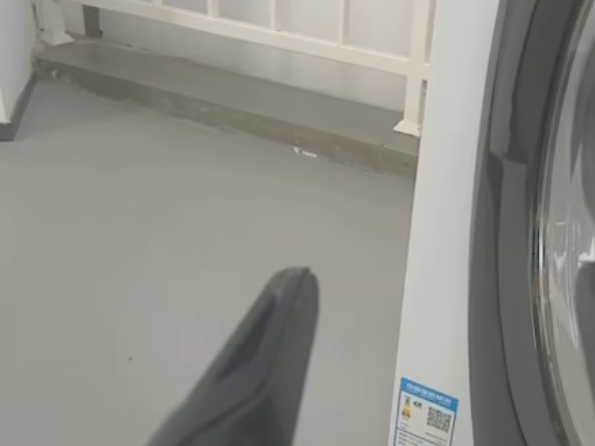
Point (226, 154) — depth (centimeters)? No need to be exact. 158 cm
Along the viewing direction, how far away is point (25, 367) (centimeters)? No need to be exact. 95 cm
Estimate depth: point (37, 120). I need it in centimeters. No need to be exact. 179 cm
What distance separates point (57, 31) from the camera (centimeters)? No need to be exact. 192 cm
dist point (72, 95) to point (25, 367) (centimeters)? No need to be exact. 113 cm
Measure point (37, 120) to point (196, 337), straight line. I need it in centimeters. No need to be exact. 103 cm
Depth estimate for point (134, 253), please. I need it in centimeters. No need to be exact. 121 cm
